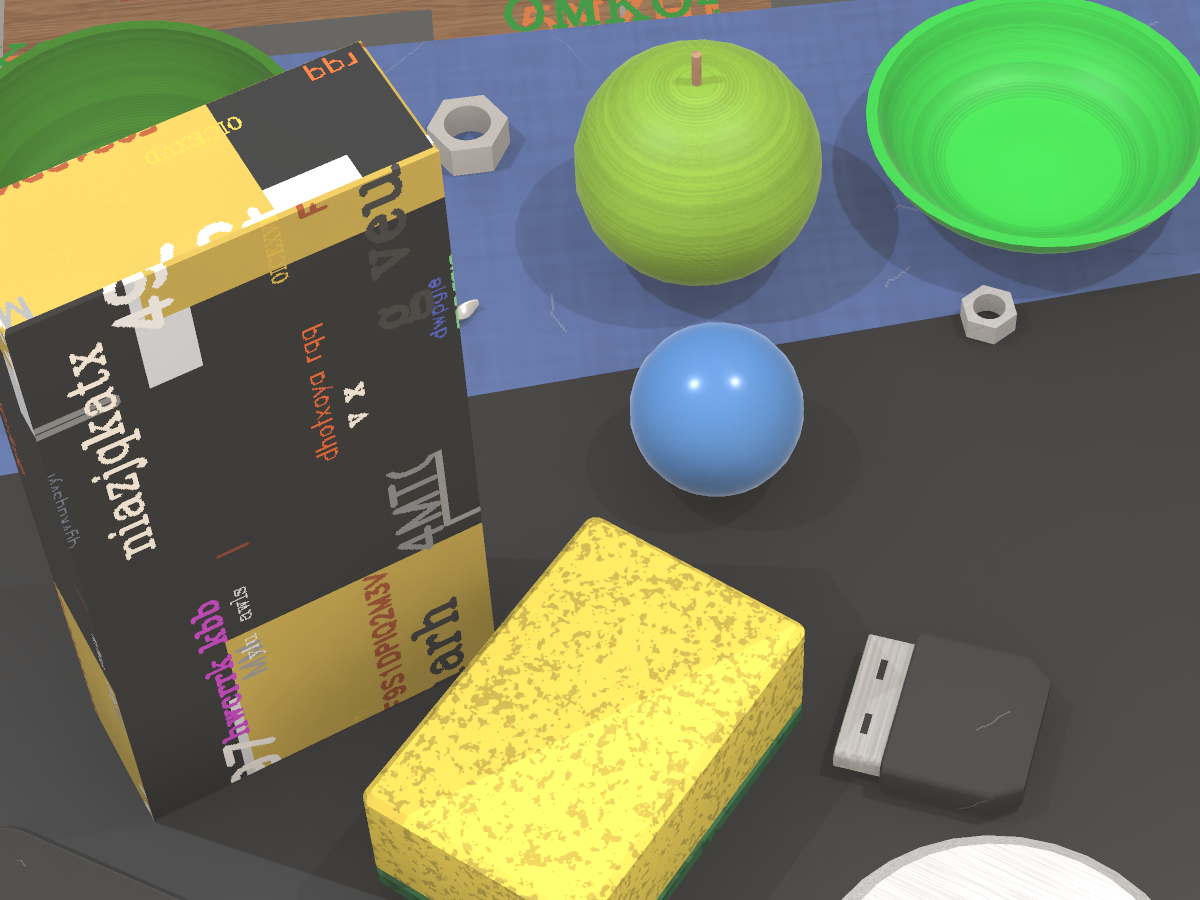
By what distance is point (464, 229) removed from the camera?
79.6 centimetres

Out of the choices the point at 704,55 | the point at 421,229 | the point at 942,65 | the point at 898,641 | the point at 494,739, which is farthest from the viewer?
the point at 942,65

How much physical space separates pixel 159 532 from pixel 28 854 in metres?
0.106

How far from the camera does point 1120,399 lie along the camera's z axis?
2.473 feet

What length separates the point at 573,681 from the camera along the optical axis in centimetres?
66.3

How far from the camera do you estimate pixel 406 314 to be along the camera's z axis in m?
0.601

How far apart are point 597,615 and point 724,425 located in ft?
0.207

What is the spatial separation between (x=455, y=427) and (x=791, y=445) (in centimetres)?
11.5

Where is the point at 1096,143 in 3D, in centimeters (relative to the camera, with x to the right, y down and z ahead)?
(13.4, -8.3, 80.1)

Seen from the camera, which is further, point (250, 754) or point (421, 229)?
point (250, 754)

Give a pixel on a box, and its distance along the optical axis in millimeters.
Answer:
(247, 421), 600 millimeters

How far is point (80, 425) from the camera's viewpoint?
0.575m

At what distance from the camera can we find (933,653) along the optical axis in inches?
27.44

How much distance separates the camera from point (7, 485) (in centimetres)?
75.0

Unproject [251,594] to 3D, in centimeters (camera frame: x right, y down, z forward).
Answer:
(-7.6, 3.1, 64.4)

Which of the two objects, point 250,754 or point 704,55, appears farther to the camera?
point 704,55

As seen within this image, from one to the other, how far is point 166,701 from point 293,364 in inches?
4.00

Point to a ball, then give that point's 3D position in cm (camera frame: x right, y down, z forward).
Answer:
(716, 409), at (2.8, -1.0, 70.8)

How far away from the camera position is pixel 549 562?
730mm
